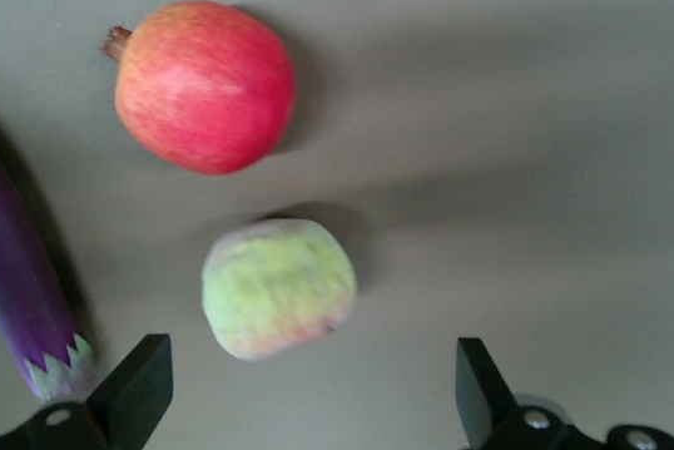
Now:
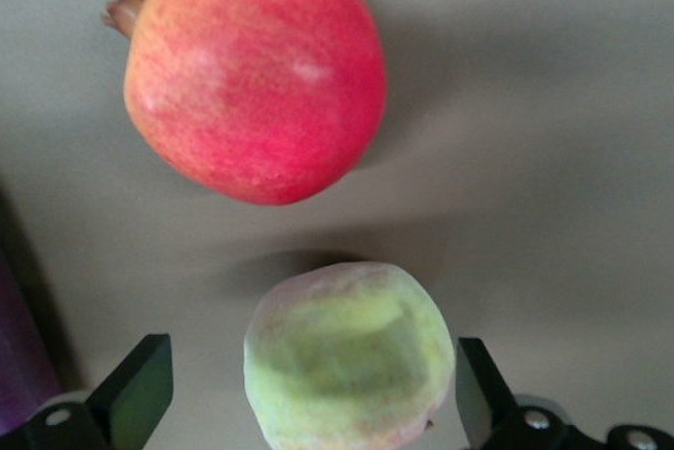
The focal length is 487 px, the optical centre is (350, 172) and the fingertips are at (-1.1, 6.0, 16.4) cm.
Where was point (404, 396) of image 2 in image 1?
[306, 305]
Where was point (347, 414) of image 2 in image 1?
[267, 314]
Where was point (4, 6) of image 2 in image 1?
[31, 35]
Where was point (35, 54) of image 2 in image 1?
[53, 69]
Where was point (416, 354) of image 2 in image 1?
[317, 278]
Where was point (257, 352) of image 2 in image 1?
[209, 278]
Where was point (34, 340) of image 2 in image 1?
[55, 284]
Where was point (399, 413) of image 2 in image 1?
[301, 315]
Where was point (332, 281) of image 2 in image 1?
[260, 230]
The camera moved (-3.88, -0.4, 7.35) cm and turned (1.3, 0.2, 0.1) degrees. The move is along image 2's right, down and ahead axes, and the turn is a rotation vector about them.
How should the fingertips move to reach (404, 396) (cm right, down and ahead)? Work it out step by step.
Match in image 1: (306, 305)
Lens distortion: small
Without the rotation = (306, 305) rotated by (-1.3, -0.2, -0.1) degrees = (304, 317)
Shift in x = 304 - 404 = -100 px
Pixels from centre = 304 - 350 = -46 px
Depth = (focal length × move right - pixels from centre × move ahead) / shift = (487 × (-3.88) - (-46) × 7.35) / (-100) = (-1889.56 - (-338.1)) / (-100) = -1551.46 / (-100) = 15.5 cm
Right of the camera = (x - centre x) × depth / focal length = (404 - 350) × 15.5 / 487 = 1.7 cm
Down from the camera = (y - centre y) × depth / focal length = (396 - 172) × 15.5 / 487 = 7.1 cm
From the fingertips = (right, down, depth) - fingertips = (1.7, 7.1, 15.5) - (-1.1, 6.0, 16.4) = (2.8, 1.1, -0.9) cm
Would closing now pinch that exact spot? maybe
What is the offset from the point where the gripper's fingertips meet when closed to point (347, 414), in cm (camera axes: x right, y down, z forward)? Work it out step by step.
Match in image 1: (267, 314)
Lens distortion: small
Without the rotation = (267, 314) rotated by (-1.3, -0.2, -0.1) degrees = (265, 326)
Shift in y = 326 - 414 = -88 px
Pixels from centre = 326 - 172 = 154 px
Depth = (focal length × move down - pixels from centre × move ahead) / shift = (487 × (-0.4) - 154 × 7.35) / (-88) = (-194.8 - 1131.9) / (-88) = -1326.7 / (-88) = 15.1 cm
Right of the camera = (x - centre x) × depth / focal length = (347 - 350) × 15.1 / 487 = -0.1 cm
Down from the camera = (y - centre y) × depth / focal length = (414 - 172) × 15.1 / 487 = 7.5 cm
From the fingertips = (right, down, depth) - fingertips = (-0.1, 7.5, 15.1) - (-1.1, 6.0, 16.4) = (1.0, 1.5, -1.3) cm
Would closing now pinch that exact spot? maybe
